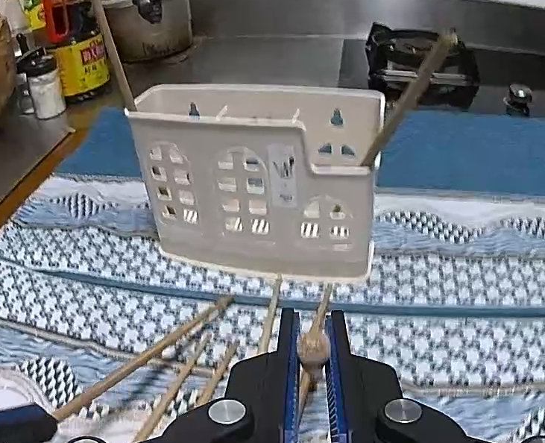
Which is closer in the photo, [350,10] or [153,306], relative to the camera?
[153,306]

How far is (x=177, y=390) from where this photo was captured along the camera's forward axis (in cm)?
30.8

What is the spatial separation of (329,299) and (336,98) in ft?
0.521

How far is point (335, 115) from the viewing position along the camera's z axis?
0.352 m

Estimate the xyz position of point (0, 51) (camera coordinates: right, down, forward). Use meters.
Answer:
(-0.456, -0.274, 0.626)

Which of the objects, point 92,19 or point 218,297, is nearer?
point 218,297

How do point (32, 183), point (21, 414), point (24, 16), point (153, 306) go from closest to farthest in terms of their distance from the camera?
point (21, 414)
point (153, 306)
point (32, 183)
point (24, 16)

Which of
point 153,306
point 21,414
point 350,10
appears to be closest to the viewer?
point 21,414

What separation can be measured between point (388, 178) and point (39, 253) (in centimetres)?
38.3

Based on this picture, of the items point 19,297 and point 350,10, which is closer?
point 19,297

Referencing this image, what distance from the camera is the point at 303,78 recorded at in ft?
2.706

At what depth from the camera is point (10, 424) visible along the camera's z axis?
0.647 feet

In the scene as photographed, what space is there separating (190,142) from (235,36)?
847 millimetres

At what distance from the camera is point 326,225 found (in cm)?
34.7

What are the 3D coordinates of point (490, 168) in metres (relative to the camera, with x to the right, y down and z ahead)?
(0.254, -0.062, 0.491)

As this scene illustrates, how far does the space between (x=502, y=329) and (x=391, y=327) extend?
0.090 meters

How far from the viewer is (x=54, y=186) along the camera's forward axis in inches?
20.99

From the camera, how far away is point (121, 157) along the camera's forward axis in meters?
0.578

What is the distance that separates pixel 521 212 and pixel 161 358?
376 millimetres

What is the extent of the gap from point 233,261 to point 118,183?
0.718 feet

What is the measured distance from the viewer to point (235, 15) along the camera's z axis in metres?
1.051

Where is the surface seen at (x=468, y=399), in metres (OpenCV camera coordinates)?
(0.134, 0.125, 0.281)

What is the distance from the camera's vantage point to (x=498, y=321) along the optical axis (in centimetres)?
32.8
